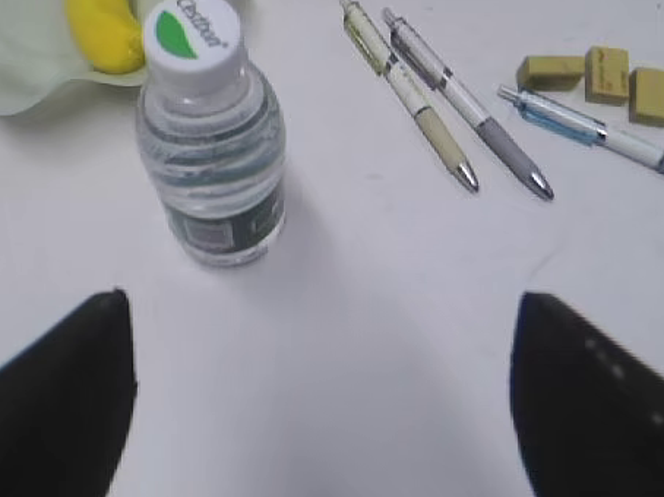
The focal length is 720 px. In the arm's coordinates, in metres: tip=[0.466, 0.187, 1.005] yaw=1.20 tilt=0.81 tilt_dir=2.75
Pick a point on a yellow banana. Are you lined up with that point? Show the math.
Yellow banana: pixel (104, 27)
Where the gripper would land if it went straight down: (297, 443)
Error right in the image ≈ -0.105 m
Error up in the image ≈ 0.197 m
Image right, in the arm's axes = (cos(yaw), sin(yaw)) = (cos(1.20), sin(1.20)) = (0.362, 0.932)
Image up, in the arm's axes = (-sin(yaw), cos(yaw)) = (-0.932, 0.362)
Move = error right × image right + error up × image up = -0.105 × (0.362, 0.932) + 0.197 × (-0.932, 0.362) = (-0.222, -0.027) m
New position = tip + move = (0.466, 0.187) + (-0.222, -0.027) = (0.244, 0.160) m
Distance to move = √((-0.222)² + (-0.027)²) = 0.224 m
Lined up (within 0.02 m)? 0.224 ≥ 0.02, so no
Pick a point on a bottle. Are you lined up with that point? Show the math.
Bottle: pixel (208, 122)
Where the gripper would land if it went straight down: (297, 443)
Error right in the image ≈ -0.034 m
Error up in the image ≈ 0.094 m
Image right, in the arm's axes = (cos(yaw), sin(yaw)) = (cos(1.20), sin(1.20)) = (0.362, 0.932)
Image up, in the arm's axes = (-sin(yaw), cos(yaw)) = (-0.932, 0.362)
Move = error right × image right + error up × image up = -0.034 × (0.362, 0.932) + 0.094 × (-0.932, 0.362) = (-0.100, 0.002) m
New position = tip + move = (0.466, 0.187) + (-0.100, 0.002) = (0.366, 0.189) m
Distance to move = √((-0.100)² + 0.002²) = 0.100 m
Lined up (within 0.02 m)? 0.100 ≥ 0.02, so no
